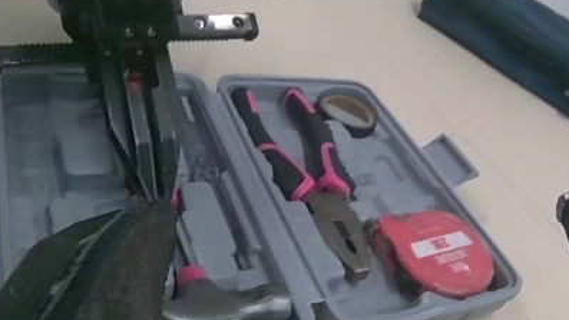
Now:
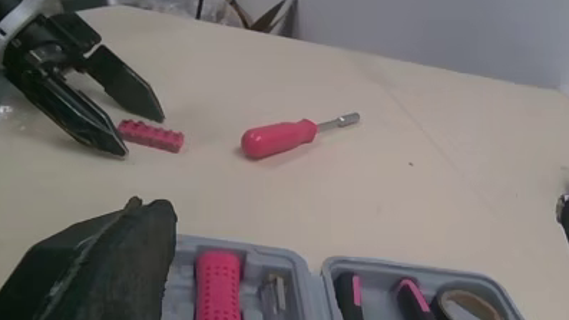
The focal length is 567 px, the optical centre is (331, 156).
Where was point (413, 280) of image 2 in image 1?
[297, 89]
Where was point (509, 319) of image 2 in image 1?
[378, 113]
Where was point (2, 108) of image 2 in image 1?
out of view
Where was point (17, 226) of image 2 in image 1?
out of view
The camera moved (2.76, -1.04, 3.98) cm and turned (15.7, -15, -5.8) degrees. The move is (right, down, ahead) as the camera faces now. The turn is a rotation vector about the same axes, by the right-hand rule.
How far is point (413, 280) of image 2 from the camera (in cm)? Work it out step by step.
In image 1: (297, 89)
Lens distortion: small
Corrected for the turn = (297, 89) rotated by (-15.7, 15, 5.8) degrees = (447, 251)
Parallax in x = 447 - 413 = 34 px
Pixels from centre = 447 - 331 = 116 px
Depth = (focal length × move right - pixels from centre × move ahead) / parallax = (567 × 2.76 - 116 × 3.98) / 34 = (1564.92 - 461.68) / 34 = 1103.24 / 34 = 32.4 cm
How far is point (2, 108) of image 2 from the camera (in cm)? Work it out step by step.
In image 1: out of view, so can't triangulate
Depth by eye ≈ 38.9 cm
